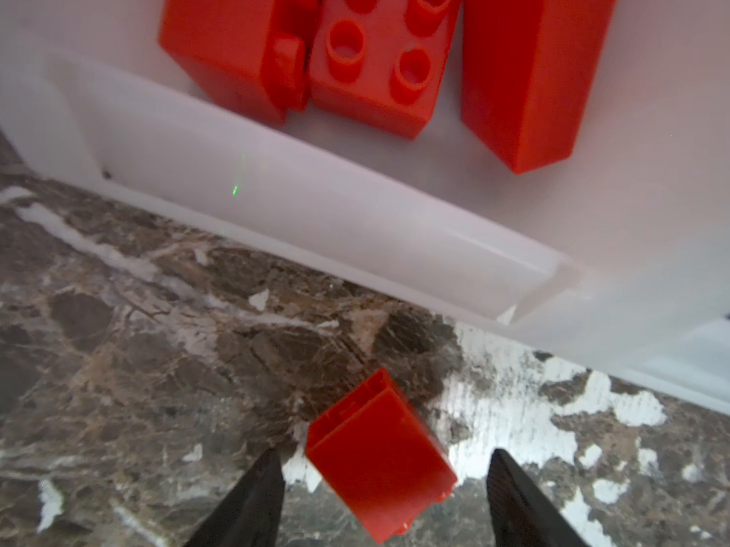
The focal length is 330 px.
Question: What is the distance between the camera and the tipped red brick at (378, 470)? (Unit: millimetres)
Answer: 99

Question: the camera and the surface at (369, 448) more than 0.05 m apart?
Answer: Yes.

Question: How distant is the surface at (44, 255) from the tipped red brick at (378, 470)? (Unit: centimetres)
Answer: 11.3

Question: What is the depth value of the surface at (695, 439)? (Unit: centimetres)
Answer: 12.4

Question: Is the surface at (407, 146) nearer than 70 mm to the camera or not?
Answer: No.

